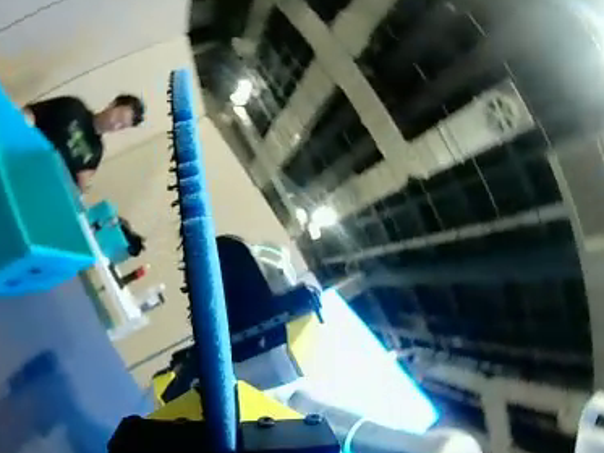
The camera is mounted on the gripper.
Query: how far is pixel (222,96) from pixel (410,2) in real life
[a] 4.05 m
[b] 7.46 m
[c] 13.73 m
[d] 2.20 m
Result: a
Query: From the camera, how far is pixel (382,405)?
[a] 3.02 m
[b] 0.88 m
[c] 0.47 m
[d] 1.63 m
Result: d
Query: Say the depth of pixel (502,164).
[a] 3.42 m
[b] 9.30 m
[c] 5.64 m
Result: a
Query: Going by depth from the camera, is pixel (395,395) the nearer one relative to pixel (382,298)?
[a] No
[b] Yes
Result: b
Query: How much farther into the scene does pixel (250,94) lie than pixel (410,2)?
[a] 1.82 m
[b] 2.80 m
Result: b
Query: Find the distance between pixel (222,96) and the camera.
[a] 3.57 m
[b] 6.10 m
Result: b
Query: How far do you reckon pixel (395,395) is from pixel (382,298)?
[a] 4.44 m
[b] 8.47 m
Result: a
